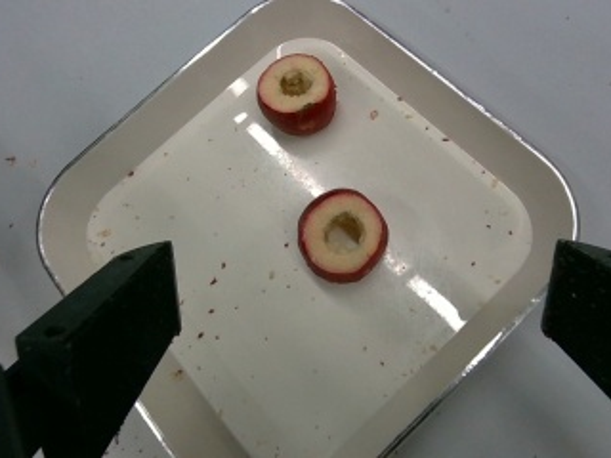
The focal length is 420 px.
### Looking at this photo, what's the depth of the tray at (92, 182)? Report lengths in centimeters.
17 centimeters from the camera.

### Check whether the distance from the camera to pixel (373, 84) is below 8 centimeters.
no

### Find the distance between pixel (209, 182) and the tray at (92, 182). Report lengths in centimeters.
Somewhere around 5 centimeters.

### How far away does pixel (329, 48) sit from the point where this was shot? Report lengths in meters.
Its depth is about 0.18 meters.

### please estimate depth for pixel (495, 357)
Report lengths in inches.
I'd estimate 5 inches.

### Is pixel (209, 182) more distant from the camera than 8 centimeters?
yes

